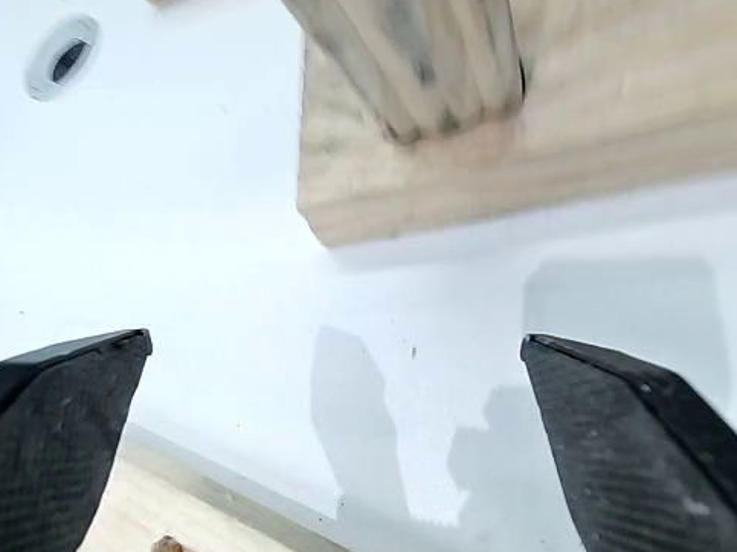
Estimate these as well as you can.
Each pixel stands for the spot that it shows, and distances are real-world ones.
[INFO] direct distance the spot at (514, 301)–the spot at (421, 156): 2.0 inches
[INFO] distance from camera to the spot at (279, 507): 5.4 inches
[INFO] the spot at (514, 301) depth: 5.6 inches
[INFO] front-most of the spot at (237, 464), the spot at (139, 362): The spot at (139, 362)
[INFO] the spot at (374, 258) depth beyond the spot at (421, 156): 0.9 inches
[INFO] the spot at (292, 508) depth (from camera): 5.4 inches
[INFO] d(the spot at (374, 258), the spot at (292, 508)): 3.4 inches
